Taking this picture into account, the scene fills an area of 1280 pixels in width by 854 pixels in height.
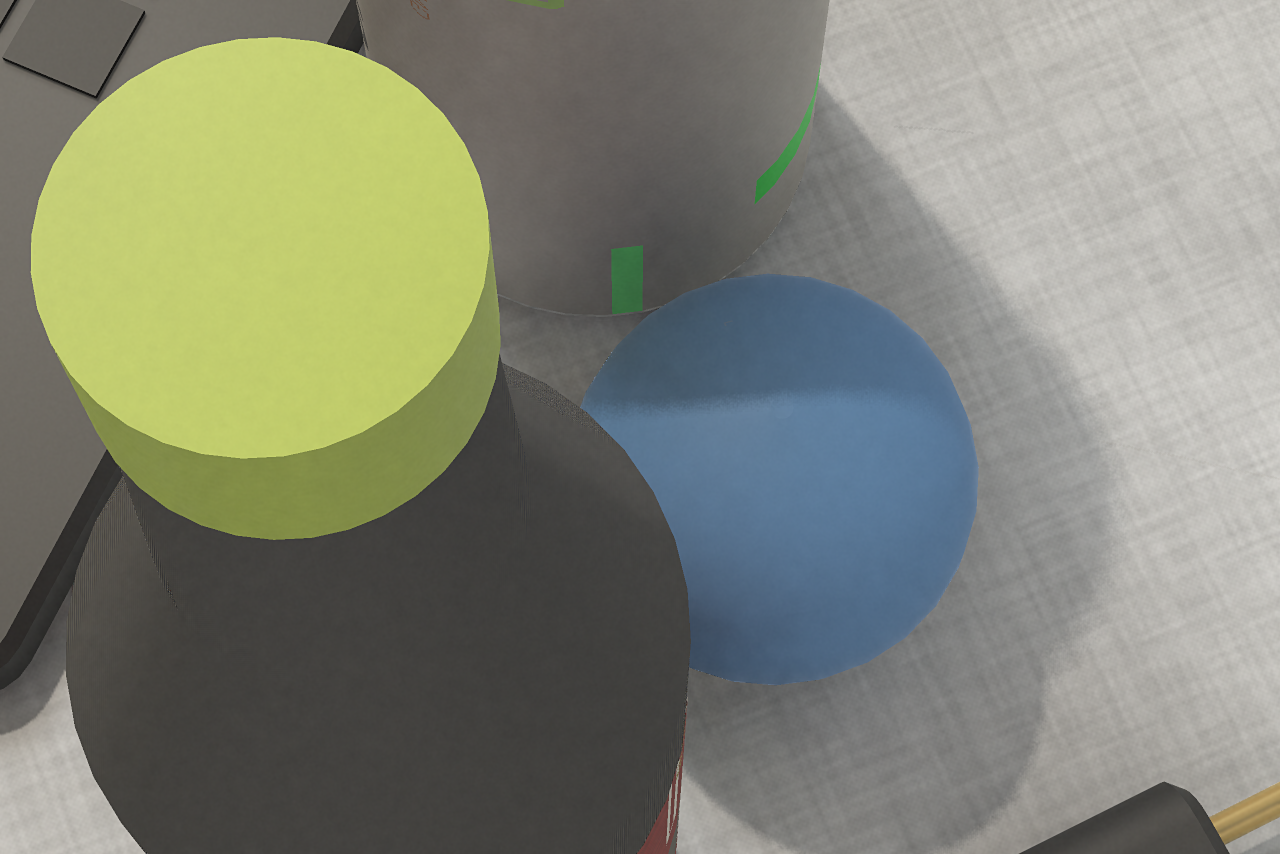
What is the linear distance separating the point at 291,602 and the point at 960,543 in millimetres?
186

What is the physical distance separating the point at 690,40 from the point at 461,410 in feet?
0.543

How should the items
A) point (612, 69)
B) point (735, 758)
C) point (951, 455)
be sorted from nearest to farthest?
point (612, 69)
point (951, 455)
point (735, 758)

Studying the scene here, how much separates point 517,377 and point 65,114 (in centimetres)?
18.7

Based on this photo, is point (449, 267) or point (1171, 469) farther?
point (1171, 469)

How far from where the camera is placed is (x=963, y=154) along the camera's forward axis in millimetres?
444

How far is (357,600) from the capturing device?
21.3 centimetres

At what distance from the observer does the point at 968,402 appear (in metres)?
0.430

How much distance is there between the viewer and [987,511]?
16.69 inches

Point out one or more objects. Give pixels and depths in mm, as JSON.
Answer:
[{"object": "bottle", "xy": [340, 491], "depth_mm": 191}]

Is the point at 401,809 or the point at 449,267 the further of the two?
the point at 401,809

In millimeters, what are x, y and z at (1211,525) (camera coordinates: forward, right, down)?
(423, 85, 15)

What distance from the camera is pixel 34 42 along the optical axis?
1.429 ft

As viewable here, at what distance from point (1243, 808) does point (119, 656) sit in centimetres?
19.8

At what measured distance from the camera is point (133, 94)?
0.191 meters

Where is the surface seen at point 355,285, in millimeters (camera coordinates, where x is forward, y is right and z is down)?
(186, -19, -9)

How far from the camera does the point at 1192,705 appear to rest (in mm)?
414

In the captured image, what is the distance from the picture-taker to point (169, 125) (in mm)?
190
